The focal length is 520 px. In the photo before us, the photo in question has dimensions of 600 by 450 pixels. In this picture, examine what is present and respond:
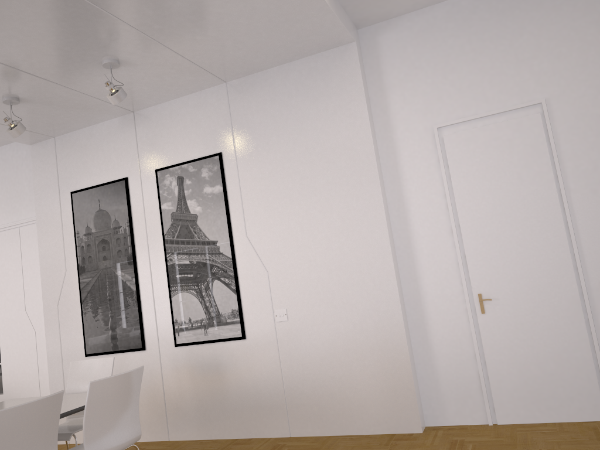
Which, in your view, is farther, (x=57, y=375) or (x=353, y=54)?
(x=57, y=375)

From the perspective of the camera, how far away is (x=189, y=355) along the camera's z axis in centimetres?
499

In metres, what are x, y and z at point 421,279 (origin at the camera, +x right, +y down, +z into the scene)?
(1.02, 0.55, 4.37)

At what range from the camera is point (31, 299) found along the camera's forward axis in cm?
604

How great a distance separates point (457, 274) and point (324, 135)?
5.38 ft

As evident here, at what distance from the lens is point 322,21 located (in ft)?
13.5

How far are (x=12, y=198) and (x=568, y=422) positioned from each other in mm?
6223

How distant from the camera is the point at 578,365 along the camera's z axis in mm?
3871

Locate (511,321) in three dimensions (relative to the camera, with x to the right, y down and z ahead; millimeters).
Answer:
(1653, 844, 4065)

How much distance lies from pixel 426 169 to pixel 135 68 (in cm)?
264

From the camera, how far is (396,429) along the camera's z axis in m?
4.21

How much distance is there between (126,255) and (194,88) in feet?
6.02

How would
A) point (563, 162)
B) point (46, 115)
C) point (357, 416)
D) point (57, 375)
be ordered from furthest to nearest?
point (57, 375), point (46, 115), point (357, 416), point (563, 162)

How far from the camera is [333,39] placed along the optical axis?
447cm

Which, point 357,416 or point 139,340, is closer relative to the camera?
point 357,416

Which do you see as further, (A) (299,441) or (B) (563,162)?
(A) (299,441)

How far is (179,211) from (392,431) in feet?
9.15

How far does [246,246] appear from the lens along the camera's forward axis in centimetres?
484

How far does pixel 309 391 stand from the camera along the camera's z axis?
4.51 m

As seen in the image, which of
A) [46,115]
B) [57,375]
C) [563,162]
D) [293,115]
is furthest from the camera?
[57,375]

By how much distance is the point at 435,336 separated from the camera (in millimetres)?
4299

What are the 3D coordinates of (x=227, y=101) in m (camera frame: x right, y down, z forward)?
(-0.71, -1.09, 5.02)

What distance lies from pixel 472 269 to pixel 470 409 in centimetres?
112
